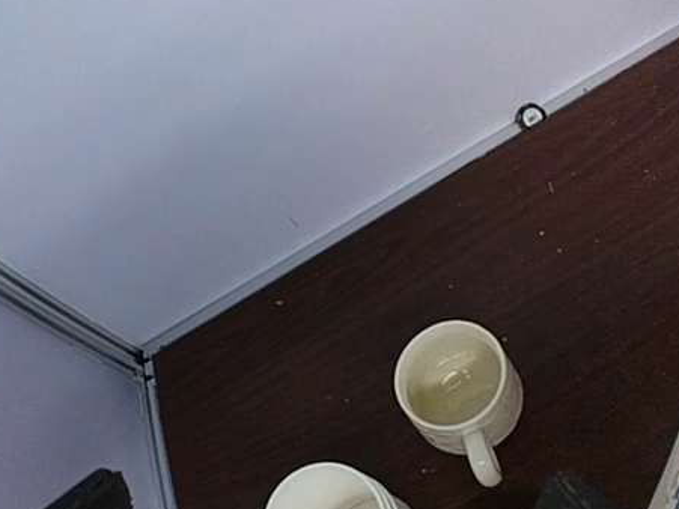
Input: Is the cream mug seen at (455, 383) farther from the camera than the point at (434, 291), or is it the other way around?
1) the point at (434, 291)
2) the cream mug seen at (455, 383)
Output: 1
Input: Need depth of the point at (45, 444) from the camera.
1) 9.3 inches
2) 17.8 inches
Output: 2
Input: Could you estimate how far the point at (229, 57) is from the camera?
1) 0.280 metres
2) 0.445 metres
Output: 2
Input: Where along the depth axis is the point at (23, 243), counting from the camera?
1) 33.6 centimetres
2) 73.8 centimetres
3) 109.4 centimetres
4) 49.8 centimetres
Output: 4
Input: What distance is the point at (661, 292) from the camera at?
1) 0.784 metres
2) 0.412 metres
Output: 2
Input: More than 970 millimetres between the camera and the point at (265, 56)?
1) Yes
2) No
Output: 2
